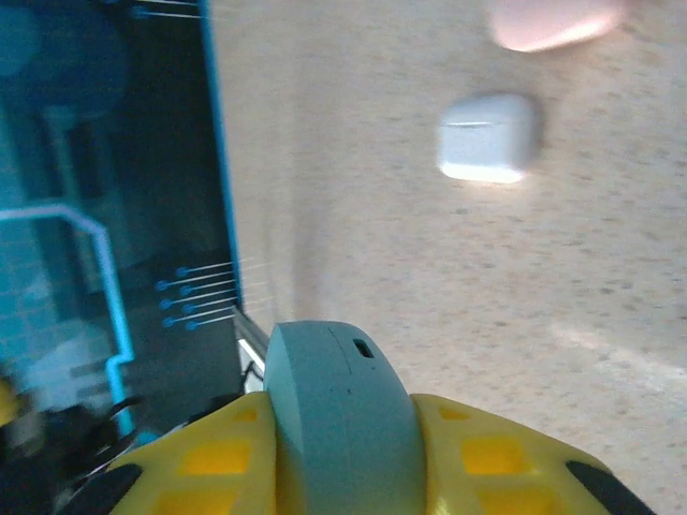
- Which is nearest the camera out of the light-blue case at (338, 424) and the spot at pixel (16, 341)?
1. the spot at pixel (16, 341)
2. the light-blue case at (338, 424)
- 2
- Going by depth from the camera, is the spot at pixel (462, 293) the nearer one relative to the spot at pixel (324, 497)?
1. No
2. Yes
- 1
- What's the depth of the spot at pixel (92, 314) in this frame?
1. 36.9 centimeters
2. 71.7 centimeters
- 2
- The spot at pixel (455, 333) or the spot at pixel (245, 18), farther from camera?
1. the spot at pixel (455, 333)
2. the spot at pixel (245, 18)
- 2
